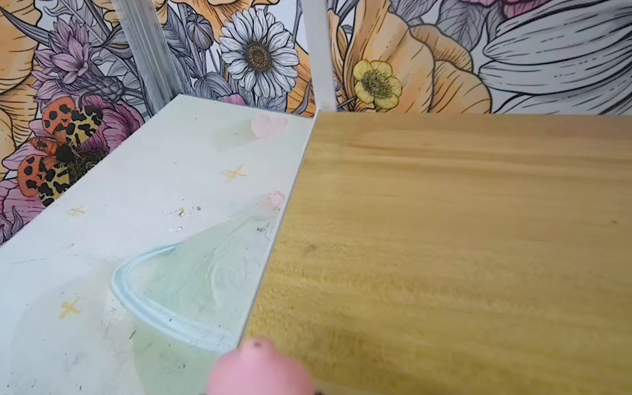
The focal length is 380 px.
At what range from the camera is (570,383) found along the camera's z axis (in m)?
0.12

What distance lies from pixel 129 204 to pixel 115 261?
0.08m

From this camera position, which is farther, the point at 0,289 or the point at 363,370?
the point at 0,289

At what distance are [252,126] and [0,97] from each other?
31.0cm

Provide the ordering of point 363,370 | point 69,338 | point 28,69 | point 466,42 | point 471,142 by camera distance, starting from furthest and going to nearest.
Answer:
point 28,69 → point 466,42 → point 69,338 → point 471,142 → point 363,370

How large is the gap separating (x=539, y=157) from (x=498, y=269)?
62 mm

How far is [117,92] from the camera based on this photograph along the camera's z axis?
557mm

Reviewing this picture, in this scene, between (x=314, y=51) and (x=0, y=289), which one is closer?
(x=314, y=51)

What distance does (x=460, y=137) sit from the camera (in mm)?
193

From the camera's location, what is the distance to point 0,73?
408 millimetres

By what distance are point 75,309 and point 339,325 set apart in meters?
0.32

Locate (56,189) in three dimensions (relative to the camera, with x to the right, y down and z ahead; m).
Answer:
(-0.373, -0.010, 0.502)

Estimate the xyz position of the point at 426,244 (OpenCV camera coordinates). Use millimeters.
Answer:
(40, 17, 152)

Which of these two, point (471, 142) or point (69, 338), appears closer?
point (471, 142)

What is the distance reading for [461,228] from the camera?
0.510 feet

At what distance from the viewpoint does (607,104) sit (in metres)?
0.39

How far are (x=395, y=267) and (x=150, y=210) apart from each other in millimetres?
349

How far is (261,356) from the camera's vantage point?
83 millimetres

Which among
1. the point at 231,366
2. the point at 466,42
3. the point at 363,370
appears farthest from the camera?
the point at 466,42

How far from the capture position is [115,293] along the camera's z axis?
34.3 cm

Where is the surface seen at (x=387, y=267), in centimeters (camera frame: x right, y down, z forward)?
(2.5, 2.4, 14.5)

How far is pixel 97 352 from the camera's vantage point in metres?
0.30

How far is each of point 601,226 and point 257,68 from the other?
46.6 cm
